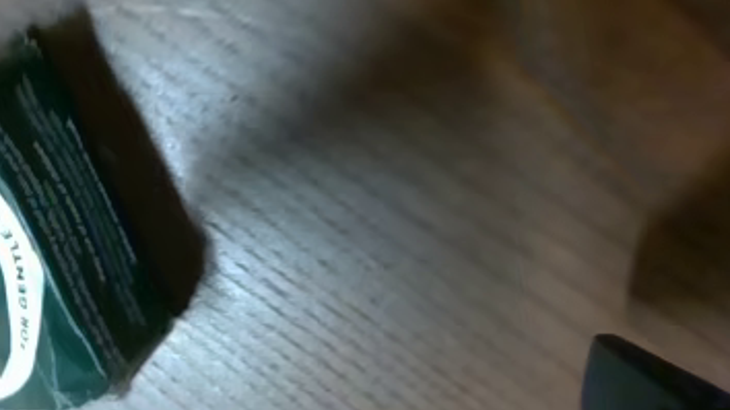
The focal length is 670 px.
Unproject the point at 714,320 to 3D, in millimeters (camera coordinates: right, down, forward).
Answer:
(53, 18, 116)

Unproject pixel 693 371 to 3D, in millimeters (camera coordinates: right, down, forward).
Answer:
(52, 26, 119)

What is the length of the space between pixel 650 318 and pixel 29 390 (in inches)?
4.15

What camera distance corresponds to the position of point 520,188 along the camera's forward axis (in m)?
0.11

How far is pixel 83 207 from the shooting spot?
112 mm

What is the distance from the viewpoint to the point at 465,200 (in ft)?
0.37

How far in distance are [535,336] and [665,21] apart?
2.13 inches

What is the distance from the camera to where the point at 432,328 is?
4.87 inches

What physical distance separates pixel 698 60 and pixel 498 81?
26 mm

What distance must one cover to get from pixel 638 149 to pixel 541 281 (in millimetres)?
26

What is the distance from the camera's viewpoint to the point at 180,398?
0.459ft

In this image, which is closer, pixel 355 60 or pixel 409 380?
pixel 355 60

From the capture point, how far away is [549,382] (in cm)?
12.4

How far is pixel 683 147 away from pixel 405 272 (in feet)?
0.15

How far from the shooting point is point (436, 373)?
127 mm

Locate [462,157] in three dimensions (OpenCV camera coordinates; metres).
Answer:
(0.015, -0.008, 0.110)

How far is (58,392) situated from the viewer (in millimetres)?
112

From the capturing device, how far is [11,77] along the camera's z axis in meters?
0.10
